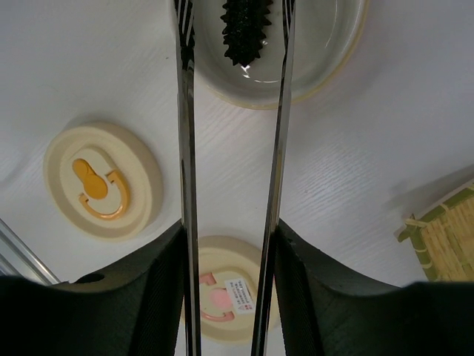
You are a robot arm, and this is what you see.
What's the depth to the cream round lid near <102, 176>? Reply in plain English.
The camera is 10.3 in from the cream round lid near <102, 176>.

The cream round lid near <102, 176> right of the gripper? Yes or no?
no

